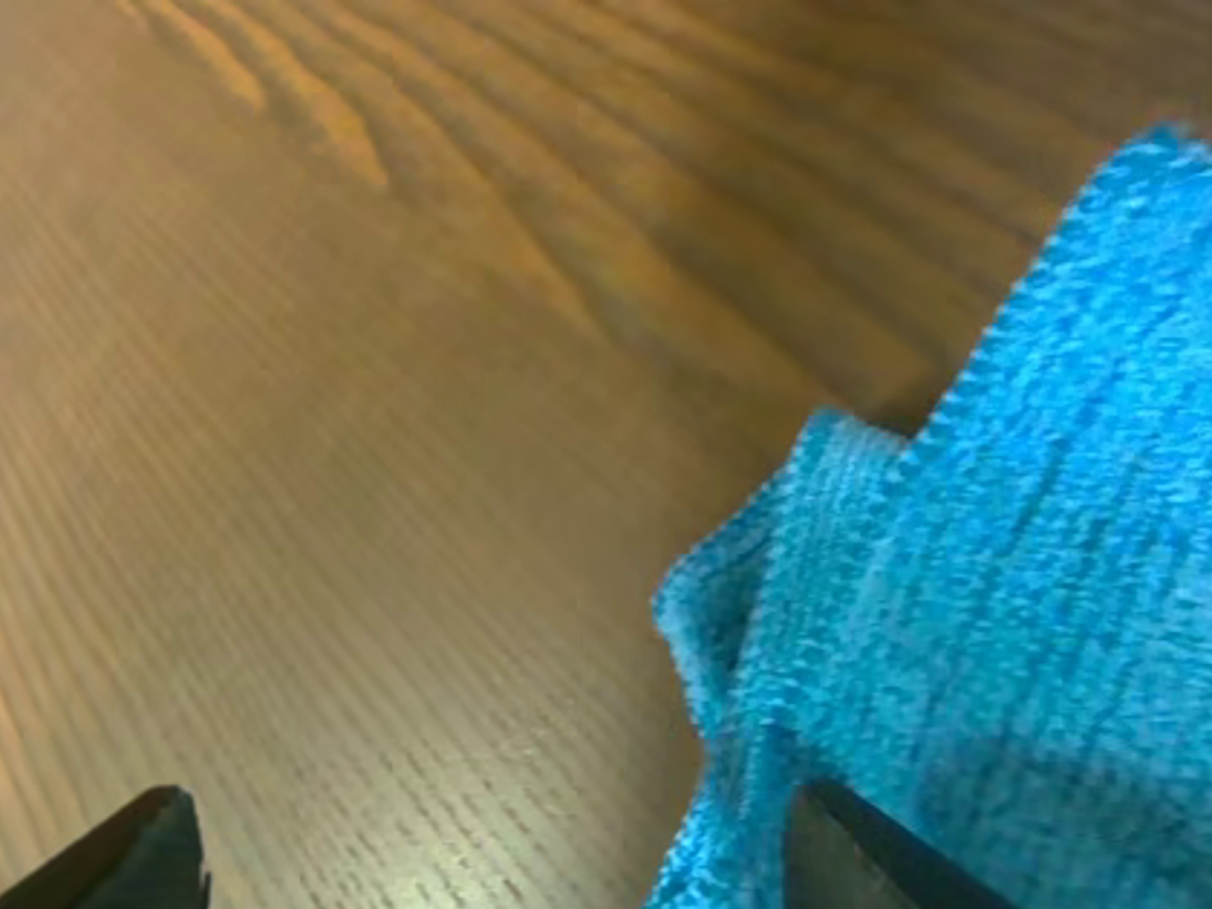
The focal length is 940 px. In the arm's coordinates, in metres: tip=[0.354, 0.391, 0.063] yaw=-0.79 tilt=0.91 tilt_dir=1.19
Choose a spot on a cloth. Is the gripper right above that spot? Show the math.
Cloth: pixel (1063, 578)
Spot straight below the gripper: (669, 871)
Error right in the picture ~ 0.059 m
Error up in the picture ~ 0.030 m
Picture right, in the arm's axes = (cos(yaw), sin(yaw)) = (cos(-0.79), sin(-0.79)) = (0.704, -0.710)
Picture up, in the arm's axes = (-sin(yaw), cos(yaw)) = (0.710, 0.704)
Move = error right * picture right + error up * picture up = 0.059 * (0.704, -0.710) + 0.030 * (0.710, 0.704) = (0.063, -0.021) m
New position = tip + move = (0.354, 0.391) + (0.063, -0.021) = (0.417, 0.370) m
Length of the move = sqrt(0.063**2 + (-0.021)**2) = 0.066 m
Lined up (within 0.02 m)? 0.066 >= 0.02, so no
